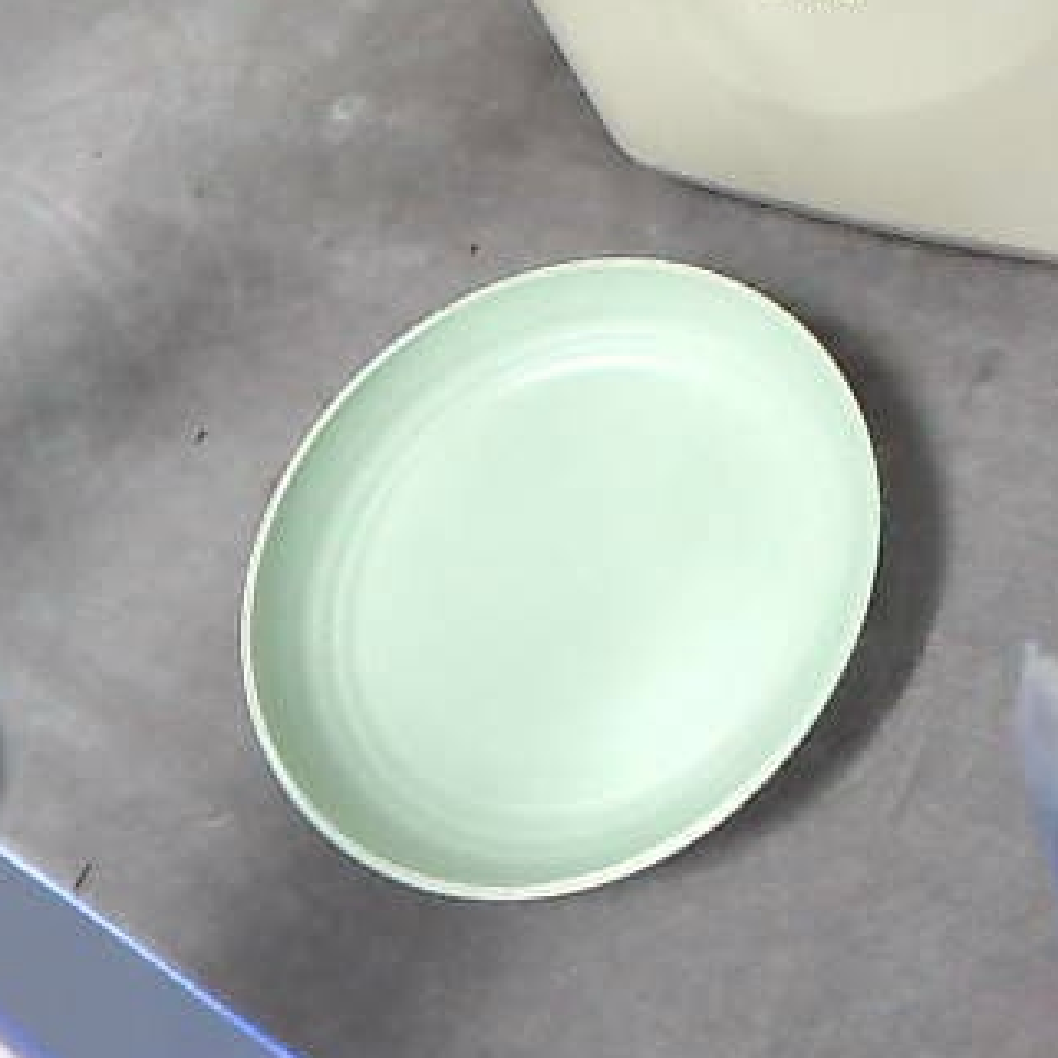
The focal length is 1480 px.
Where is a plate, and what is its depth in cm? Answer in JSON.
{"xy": [565, 571], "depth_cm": 44.1}
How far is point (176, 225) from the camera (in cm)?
61.1
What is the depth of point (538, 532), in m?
0.452
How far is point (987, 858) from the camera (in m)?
0.360
